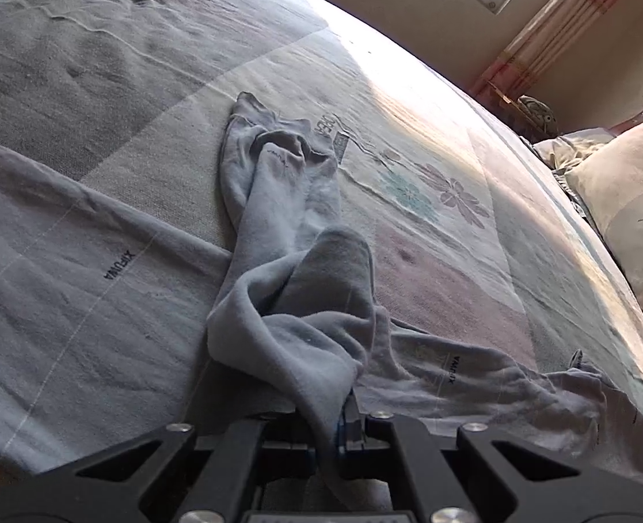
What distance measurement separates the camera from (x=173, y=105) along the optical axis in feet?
0.908

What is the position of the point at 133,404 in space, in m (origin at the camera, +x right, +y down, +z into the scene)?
(-0.067, 0.049, 0.135)

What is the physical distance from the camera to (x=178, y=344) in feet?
0.529

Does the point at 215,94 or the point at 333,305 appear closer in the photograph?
the point at 333,305

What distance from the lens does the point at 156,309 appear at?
0.167 metres

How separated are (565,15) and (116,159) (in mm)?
2585

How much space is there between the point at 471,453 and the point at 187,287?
0.141 meters

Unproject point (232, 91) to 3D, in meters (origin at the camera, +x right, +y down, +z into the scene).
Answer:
(-0.075, -0.145, 0.339)

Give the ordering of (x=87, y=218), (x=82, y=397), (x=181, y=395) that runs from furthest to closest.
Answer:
1. (x=87, y=218)
2. (x=181, y=395)
3. (x=82, y=397)

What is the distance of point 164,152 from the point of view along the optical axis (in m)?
0.237

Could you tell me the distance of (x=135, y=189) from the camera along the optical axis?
20.8 centimetres

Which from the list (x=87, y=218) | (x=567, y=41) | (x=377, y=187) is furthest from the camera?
(x=567, y=41)

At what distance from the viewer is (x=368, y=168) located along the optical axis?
39.3 cm

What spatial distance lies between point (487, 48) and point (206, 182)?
8.276 feet

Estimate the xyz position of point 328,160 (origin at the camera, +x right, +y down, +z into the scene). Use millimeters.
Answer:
(6, -79, 330)

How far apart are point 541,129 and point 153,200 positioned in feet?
6.439

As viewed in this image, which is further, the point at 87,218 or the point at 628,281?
the point at 628,281

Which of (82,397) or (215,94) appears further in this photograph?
(215,94)

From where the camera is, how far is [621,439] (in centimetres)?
29.5

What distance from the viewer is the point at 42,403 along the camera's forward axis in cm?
11.6

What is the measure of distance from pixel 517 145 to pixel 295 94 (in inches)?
43.89

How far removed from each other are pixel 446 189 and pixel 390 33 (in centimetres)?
215.4

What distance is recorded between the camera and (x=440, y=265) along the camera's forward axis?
0.334 metres
